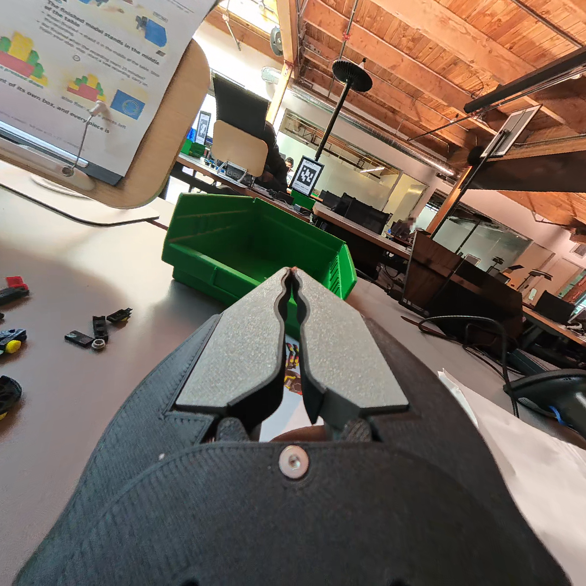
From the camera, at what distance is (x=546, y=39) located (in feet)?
9.394

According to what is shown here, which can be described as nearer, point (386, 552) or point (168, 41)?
point (386, 552)

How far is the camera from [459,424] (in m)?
0.061

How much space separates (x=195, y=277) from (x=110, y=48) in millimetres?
282

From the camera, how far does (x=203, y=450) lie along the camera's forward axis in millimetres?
51

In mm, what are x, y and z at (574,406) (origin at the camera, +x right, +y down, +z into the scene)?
(356, 144, 311)

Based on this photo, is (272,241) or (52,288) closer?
(52,288)

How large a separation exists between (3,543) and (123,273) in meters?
0.227

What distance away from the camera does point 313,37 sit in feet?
15.409

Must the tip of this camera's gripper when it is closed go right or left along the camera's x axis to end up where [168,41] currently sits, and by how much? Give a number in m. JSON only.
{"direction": "left", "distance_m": 0.151}

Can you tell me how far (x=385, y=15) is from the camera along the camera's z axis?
3.633m

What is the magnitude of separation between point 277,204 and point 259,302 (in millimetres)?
1562

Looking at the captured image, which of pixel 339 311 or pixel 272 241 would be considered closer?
pixel 339 311

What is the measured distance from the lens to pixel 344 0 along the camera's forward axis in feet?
12.115

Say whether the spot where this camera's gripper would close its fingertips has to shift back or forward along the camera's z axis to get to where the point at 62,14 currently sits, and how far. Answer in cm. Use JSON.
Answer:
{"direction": "forward", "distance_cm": 12.1}

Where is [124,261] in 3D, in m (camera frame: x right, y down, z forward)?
(-0.199, -0.037, 0.290)

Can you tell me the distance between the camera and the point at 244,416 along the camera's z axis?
0.220 ft

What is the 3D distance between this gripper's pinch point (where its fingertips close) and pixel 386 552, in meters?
0.127

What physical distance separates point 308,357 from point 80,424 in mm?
148

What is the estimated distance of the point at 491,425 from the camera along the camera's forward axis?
0.171 meters

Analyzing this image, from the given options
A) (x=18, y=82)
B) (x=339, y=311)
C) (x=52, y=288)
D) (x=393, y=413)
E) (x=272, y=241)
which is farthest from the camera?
(x=272, y=241)

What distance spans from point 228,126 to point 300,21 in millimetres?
4598

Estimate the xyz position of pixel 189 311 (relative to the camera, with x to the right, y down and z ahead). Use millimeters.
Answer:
(-112, 19, 264)

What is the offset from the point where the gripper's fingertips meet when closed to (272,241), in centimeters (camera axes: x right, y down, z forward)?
(-4.4, -9.8, 38.3)

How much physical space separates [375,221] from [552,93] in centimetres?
345.0

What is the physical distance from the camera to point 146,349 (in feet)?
0.654

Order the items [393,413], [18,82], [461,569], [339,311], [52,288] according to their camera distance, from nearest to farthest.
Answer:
[461,569]
[393,413]
[339,311]
[52,288]
[18,82]
